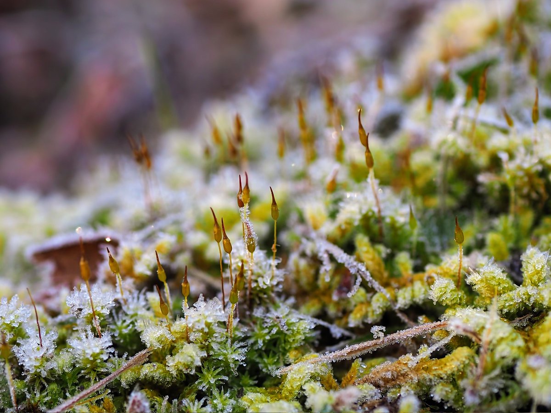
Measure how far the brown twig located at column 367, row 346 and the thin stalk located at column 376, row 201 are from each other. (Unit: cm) 1.4 cm
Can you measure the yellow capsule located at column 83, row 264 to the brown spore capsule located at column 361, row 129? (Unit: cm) 2.7 cm
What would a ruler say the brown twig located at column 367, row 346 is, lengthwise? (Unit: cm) 1.5 cm
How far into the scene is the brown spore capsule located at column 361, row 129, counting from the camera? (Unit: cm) 5.4 cm
